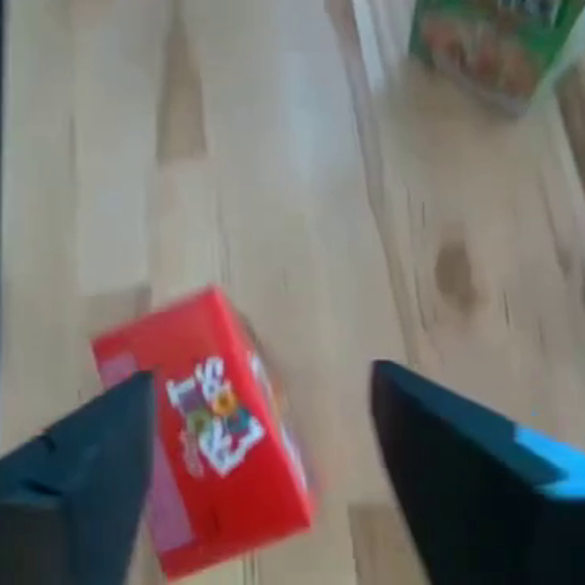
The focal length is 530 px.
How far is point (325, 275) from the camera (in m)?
0.272
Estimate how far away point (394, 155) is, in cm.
27.9
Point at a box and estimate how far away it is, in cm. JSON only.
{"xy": [226, 485], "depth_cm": 13.6}
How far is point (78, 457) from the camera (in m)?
0.066
